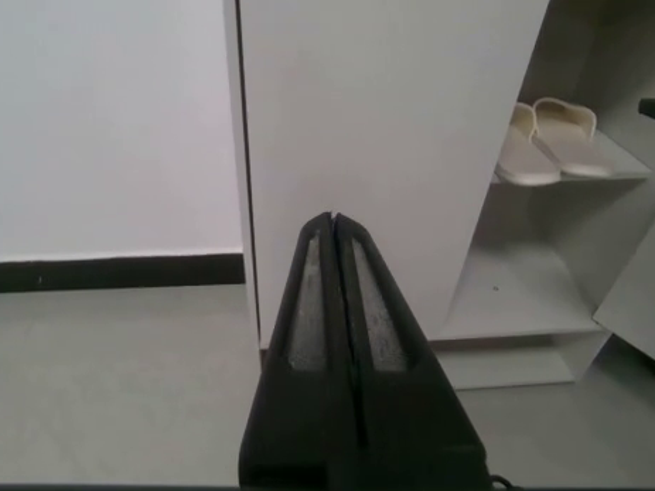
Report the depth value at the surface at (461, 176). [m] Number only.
0.466
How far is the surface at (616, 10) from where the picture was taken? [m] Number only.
0.610
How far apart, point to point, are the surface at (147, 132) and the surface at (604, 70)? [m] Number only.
0.634
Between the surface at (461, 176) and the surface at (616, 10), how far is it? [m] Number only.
0.362
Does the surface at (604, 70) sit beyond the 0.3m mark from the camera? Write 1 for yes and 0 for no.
1
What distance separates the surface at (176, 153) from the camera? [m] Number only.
0.675
